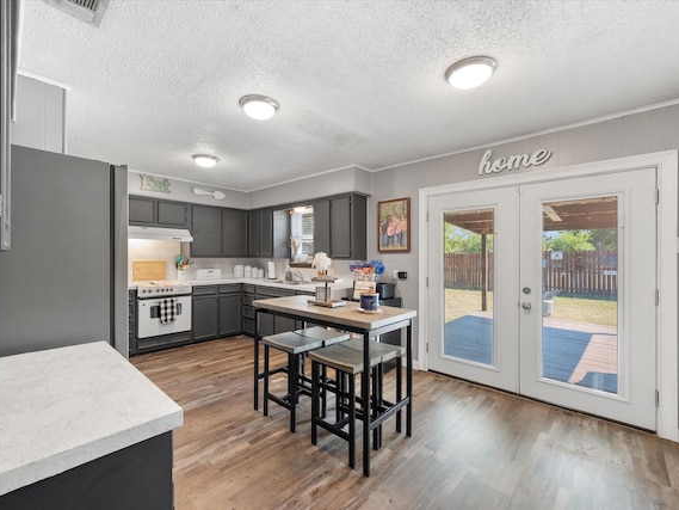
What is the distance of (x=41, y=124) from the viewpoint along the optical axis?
1.97m

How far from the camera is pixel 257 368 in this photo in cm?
272

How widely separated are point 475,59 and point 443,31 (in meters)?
0.33

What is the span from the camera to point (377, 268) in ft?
8.28

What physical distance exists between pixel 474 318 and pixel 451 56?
2520 mm

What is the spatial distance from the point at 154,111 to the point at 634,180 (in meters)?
3.84

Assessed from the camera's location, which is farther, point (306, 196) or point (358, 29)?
point (306, 196)

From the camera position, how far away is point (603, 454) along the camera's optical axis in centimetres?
223

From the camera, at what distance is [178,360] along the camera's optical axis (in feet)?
13.2

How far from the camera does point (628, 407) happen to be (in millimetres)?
2605

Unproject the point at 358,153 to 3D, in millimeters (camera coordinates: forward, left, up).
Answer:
(3618, -209, 1138)

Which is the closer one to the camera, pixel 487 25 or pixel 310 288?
pixel 487 25

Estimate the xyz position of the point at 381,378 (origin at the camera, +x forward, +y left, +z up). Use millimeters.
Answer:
(2298, -294, -877)

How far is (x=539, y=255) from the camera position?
9.87ft

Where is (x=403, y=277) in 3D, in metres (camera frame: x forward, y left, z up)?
(3.93, -0.78, -0.28)

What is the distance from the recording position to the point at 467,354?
11.4 feet

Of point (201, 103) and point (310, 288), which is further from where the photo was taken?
point (310, 288)

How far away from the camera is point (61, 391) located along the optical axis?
91cm

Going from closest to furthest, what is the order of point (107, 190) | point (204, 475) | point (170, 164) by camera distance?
point (107, 190)
point (204, 475)
point (170, 164)

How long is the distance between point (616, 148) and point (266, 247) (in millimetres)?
4517

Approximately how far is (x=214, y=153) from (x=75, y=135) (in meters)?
1.25

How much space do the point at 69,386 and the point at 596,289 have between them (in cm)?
348

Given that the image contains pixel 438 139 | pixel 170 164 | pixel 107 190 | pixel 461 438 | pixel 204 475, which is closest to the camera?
pixel 107 190
